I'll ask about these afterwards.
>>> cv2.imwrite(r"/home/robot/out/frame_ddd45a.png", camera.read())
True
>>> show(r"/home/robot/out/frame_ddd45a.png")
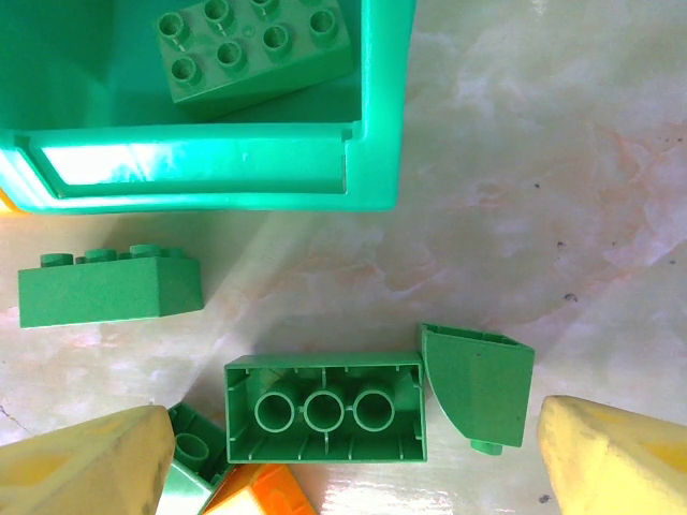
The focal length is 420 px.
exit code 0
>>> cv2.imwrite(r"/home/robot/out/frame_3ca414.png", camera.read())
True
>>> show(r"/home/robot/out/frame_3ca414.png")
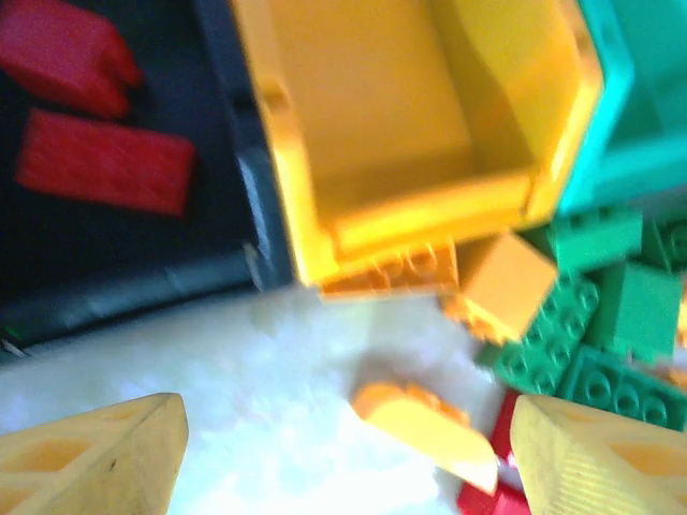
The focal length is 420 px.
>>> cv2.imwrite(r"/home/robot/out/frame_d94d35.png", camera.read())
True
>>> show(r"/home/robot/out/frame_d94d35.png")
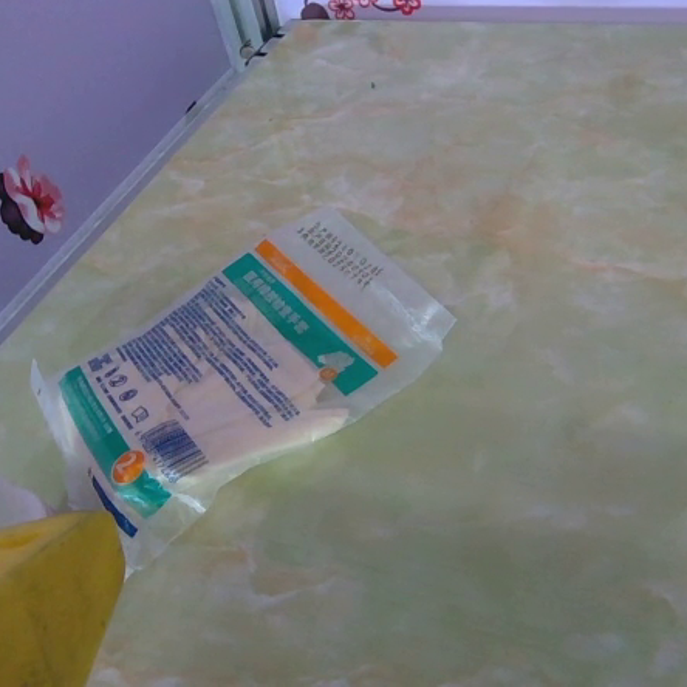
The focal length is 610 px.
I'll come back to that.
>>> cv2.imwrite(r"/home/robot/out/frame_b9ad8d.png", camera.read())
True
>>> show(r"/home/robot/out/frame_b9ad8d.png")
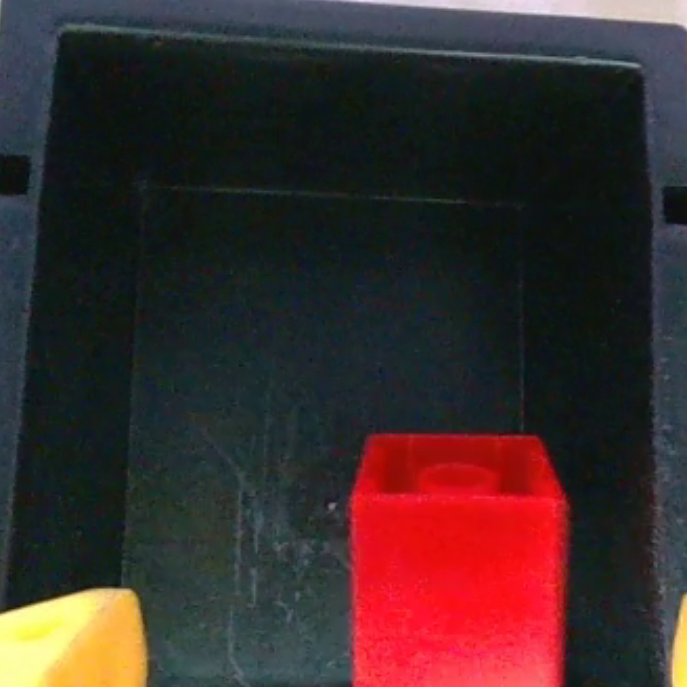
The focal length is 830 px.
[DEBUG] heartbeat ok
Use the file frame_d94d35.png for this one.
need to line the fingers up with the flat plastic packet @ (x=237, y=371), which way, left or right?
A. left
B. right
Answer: A.
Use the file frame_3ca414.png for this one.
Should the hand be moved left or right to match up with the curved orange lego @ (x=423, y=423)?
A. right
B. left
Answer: A.
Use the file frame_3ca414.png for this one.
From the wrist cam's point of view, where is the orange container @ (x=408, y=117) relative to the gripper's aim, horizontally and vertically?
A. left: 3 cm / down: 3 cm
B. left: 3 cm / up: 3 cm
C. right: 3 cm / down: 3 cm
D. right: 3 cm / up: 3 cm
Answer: D.
